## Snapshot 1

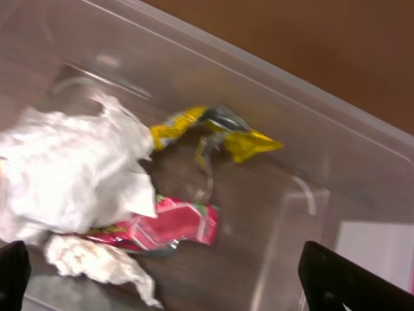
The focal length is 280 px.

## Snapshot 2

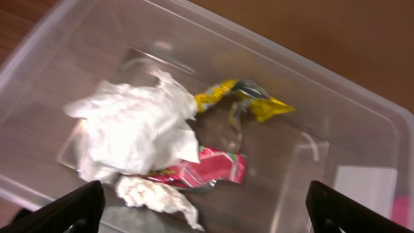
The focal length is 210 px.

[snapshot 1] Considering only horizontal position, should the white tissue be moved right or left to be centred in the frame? right
